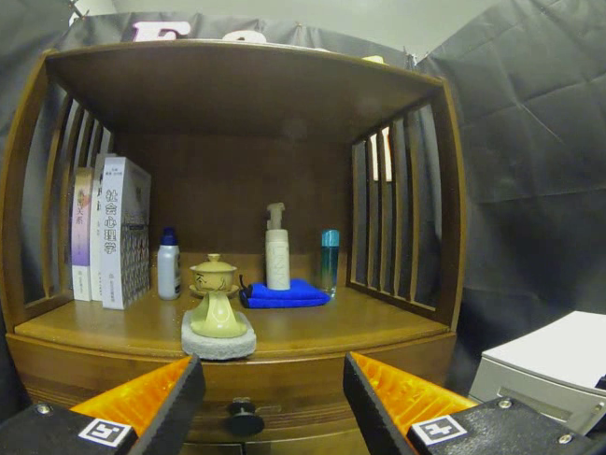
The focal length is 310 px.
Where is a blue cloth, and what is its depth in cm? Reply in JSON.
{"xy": [260, 297], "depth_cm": 46.4}
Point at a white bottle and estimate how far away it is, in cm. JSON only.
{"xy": [276, 236], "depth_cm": 54.6}
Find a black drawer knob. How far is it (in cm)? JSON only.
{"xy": [244, 420], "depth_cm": 23.8}
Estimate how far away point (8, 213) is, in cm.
24.2
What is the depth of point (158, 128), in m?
0.55
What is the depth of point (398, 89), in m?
0.37
